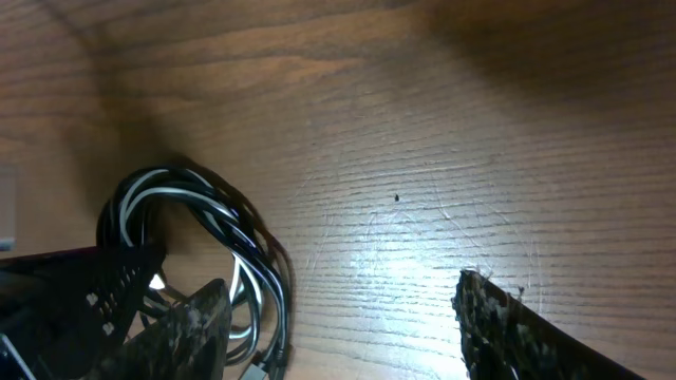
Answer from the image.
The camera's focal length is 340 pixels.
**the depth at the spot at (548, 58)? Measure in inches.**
5.6

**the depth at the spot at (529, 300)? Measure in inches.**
6.7

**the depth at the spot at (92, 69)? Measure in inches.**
9.1

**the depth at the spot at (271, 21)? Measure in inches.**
7.1

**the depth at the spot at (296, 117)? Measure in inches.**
7.4

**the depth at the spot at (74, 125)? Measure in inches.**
9.9

